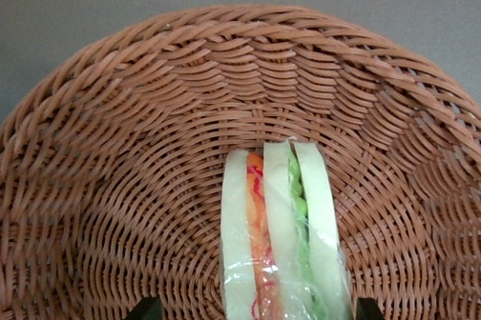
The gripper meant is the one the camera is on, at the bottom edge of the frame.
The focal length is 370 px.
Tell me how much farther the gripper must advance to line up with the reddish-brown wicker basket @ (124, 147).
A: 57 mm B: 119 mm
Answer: A
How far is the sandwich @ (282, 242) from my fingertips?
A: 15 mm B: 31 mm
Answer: B
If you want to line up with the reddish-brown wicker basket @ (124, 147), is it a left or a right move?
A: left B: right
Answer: A
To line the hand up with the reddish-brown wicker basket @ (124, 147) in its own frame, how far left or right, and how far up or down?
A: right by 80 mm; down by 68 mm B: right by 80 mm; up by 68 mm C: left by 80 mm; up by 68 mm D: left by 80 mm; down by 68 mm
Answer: C
